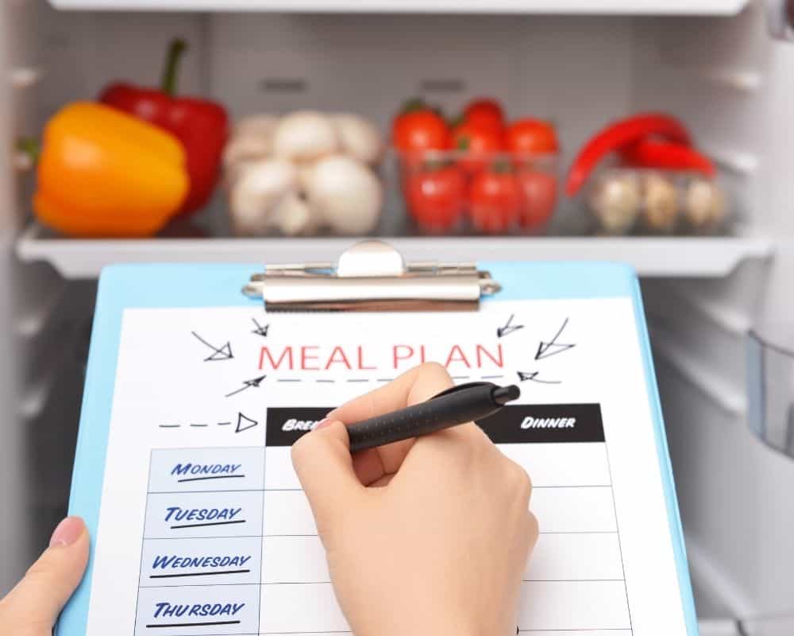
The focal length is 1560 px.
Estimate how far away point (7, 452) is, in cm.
88.6
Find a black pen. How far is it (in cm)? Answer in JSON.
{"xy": [432, 414], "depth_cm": 60.6}
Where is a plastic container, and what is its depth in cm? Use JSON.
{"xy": [478, 191], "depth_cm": 92.0}
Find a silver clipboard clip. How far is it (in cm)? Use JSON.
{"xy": [371, 284], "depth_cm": 68.8}
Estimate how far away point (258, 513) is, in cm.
64.6
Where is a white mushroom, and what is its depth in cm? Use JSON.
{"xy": [345, 195], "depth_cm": 90.5}
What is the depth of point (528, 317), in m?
0.69
